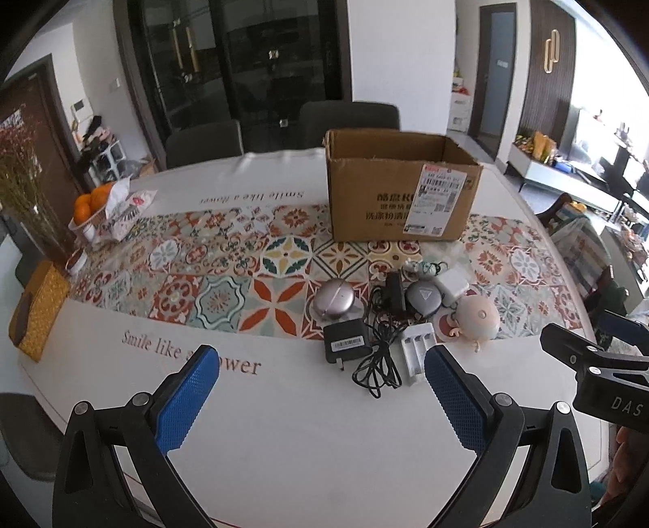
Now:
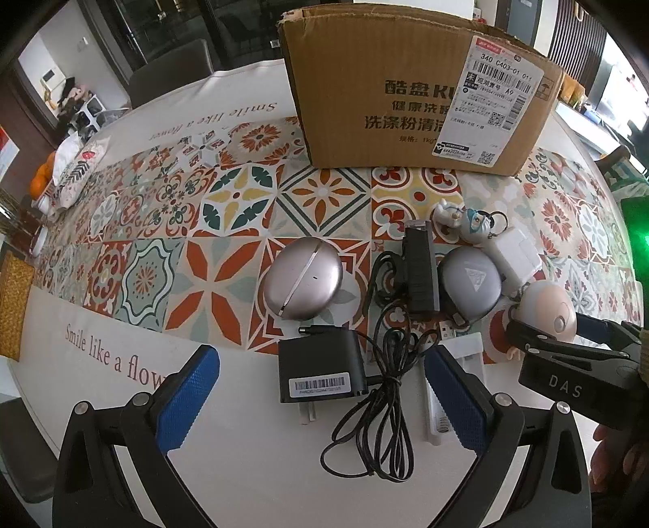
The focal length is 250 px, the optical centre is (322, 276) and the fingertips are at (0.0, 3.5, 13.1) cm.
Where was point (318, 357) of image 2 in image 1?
[346, 330]
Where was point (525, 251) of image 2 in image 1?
[457, 280]
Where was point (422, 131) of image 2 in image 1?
[396, 219]
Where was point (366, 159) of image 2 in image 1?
[366, 235]
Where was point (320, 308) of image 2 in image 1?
[343, 313]
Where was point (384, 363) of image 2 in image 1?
[379, 336]
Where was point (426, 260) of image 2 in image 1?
[399, 287]
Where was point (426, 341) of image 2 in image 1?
[401, 329]
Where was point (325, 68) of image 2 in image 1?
[348, 188]
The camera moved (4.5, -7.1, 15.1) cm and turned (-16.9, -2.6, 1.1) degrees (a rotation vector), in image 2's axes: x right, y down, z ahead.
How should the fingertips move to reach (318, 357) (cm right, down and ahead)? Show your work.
In image 1: (346, 330)
Lens distortion: small
Without the rotation = (346, 330) rotated by (16.9, 2.6, -1.1) degrees = (357, 255)
Shift in y = 255 - 357 = -102 px
Pixels from centre = 255 - 276 = -21 px
Depth = (focal length × move down - pixels from centre × move ahead) / shift = (250 × (-7.1) - (-21) × 15.1) / (-102) = (-1775 - (-317.1)) / (-102) = -1457.9 / (-102) = 14.3 cm
Right of the camera ≈ -0.2 cm
Down from the camera ≈ 4.8 cm
Offset = (right, down, depth) - fingertips = (-0.2, 4.8, 14.3) - (0.0, 3.5, 13.1) = (-0.2, 1.3, 1.2) cm
Between the fingers? maybe
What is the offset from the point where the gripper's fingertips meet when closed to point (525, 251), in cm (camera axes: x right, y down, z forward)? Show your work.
In image 1: (457, 280)
Lens distortion: too large to triangulate
Depth by eye ≈ 15.0 cm
Right of the camera ≈ 16.3 cm
Down from the camera ≈ -2.0 cm
Offset = (right, down, depth) - fingertips = (16.3, -2.0, 15.0) - (0.0, 3.5, 13.1) = (16.3, -5.5, 1.9) cm
Between the fingers? no
